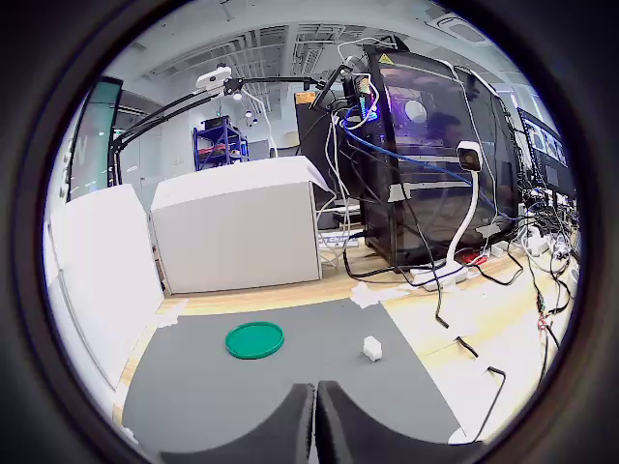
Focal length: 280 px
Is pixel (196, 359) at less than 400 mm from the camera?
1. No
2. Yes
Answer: 2
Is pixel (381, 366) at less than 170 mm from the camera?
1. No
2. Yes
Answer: 1
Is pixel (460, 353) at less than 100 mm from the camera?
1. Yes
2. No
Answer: 2
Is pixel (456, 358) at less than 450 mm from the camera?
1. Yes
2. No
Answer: 1
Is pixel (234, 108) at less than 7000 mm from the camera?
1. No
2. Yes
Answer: 2
